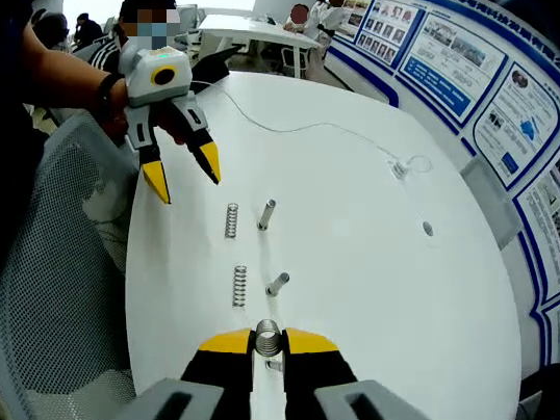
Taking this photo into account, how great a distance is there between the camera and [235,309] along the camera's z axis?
0.24 metres

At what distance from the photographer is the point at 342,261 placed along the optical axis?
32.4cm

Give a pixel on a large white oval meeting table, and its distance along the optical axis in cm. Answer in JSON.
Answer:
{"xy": [349, 209], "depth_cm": 39.3}

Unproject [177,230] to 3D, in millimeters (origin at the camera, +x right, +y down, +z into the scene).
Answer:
(-143, 27, 283)

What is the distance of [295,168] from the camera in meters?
0.42

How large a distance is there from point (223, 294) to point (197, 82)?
554 millimetres

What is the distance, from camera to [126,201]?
300mm

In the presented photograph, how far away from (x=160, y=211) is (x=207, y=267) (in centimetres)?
11.5

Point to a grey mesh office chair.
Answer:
(57,281)

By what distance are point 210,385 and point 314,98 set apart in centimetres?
76.4

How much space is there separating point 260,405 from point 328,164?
1.452 ft

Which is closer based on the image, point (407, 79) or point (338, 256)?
point (338, 256)

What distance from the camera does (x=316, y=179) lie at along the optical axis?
1.364ft

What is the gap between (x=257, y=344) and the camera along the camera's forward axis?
10.2cm

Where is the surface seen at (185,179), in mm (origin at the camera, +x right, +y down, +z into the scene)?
(-155, -53, 338)

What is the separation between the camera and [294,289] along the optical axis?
279 mm

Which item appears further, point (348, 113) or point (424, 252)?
point (348, 113)

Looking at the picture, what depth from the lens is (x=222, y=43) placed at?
155.8cm

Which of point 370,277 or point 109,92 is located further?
point 370,277
